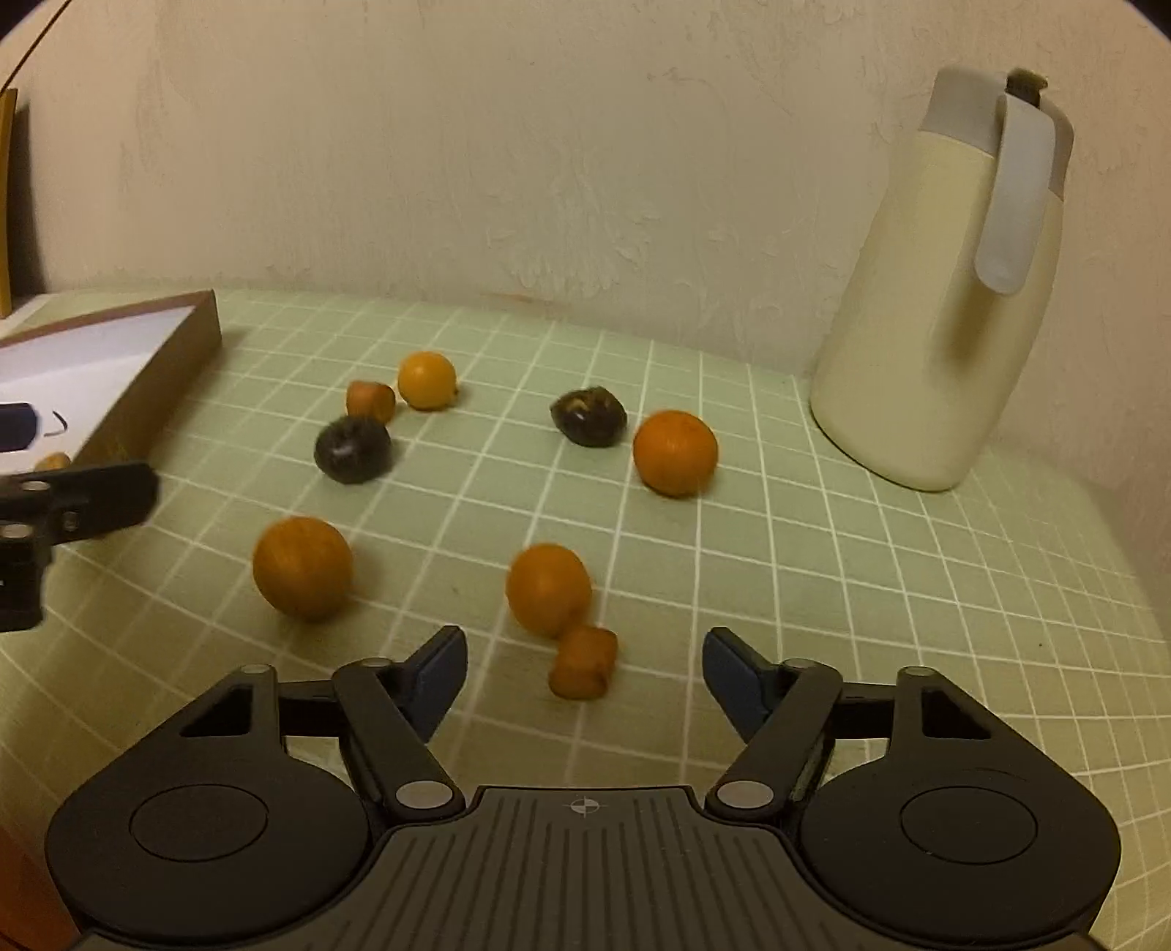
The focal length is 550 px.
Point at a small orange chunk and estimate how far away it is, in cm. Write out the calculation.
Position in the image: (583, 662)
Opposite edges: (573, 700), (596, 626)
Span in pixels = √((596 − 573)² + (700 − 626)²) = 77 px
True span ≈ 2.7 cm
Distance = focal length × true span ÷ span in pixels = 550 × 2.7 ÷ 77 = 19.3 cm
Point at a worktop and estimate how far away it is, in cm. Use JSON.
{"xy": [841, 585], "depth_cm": 24.3}
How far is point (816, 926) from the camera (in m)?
0.036
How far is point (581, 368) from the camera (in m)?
0.360
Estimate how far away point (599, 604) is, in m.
0.220
